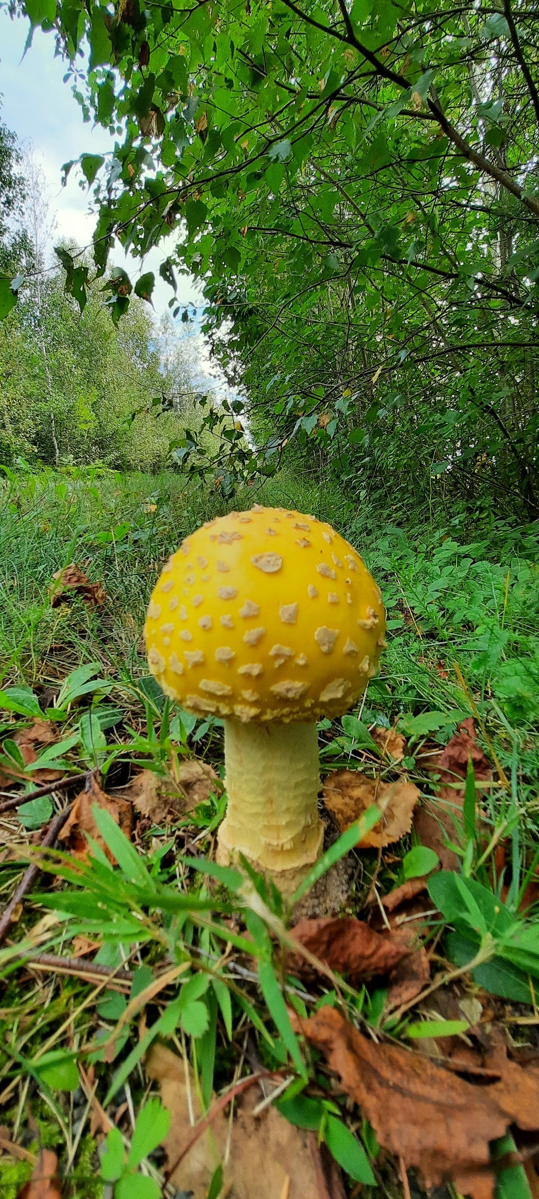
> how long is the thing, the yellow mushroom
A rough figure will do.
0.12 meters
> how long is the thing, the mushroom stalk base
A rough figure will do.
0.06 meters
> What gripper opening do I need for the yellow mushroom? A rough figure will do.
0.07 meters
> Let's figure out how wide the mushroom stalk base is. A rough figure will do.
0.03 meters
> For this image, determine the depth of the brown curled leaf at pixel (345, 947). A rough figure will do.
0.17 meters
